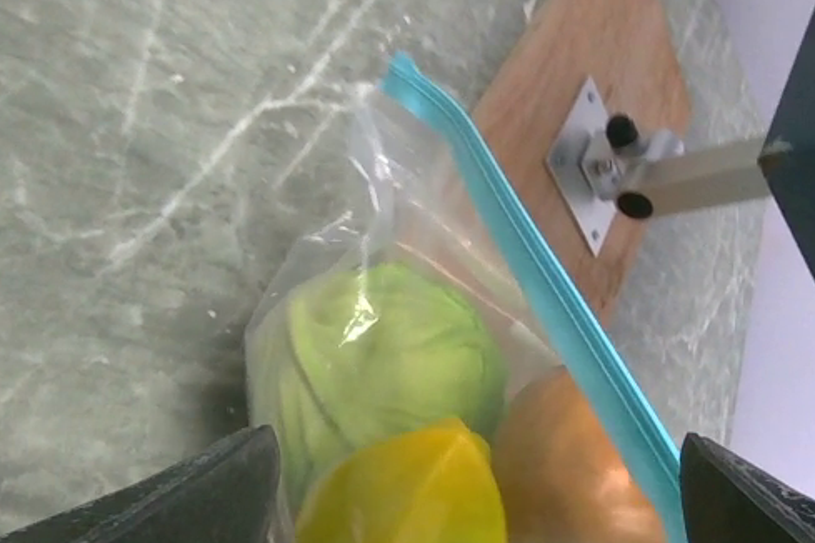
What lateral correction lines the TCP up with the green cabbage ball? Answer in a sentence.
Measured sideways from the fingers, the position of the green cabbage ball is 4.8 cm to the left.
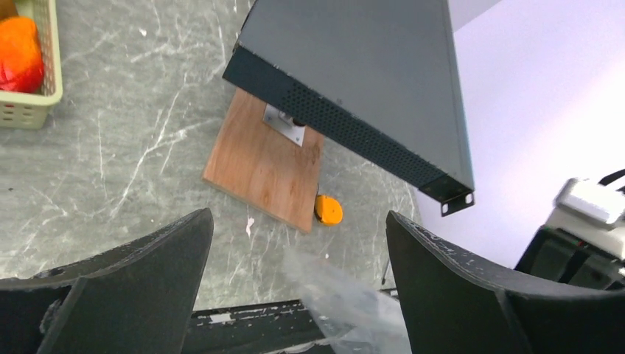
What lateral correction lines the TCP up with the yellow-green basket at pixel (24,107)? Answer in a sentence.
Measured sideways from the fingers, the position of the yellow-green basket is 28.6 cm to the left.
